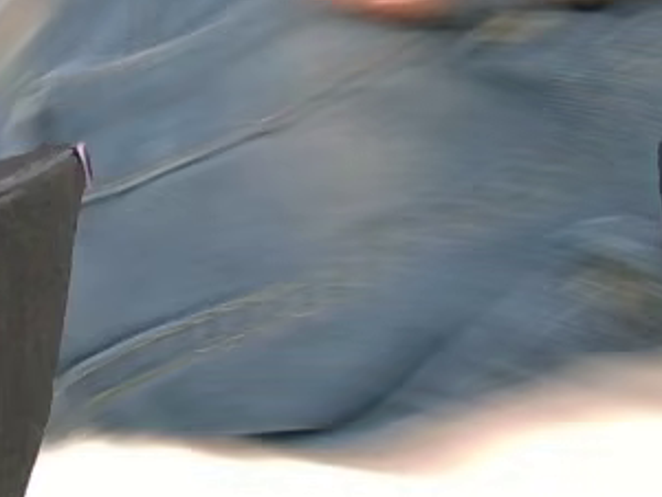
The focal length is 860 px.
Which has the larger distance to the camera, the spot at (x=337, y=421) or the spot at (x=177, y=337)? The spot at (x=177, y=337) is the farther one.
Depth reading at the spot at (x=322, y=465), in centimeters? Depth: 20.2 cm.
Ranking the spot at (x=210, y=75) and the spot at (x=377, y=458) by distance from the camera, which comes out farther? I'd go with the spot at (x=210, y=75).
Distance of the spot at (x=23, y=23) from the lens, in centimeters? Around 38.2 cm.
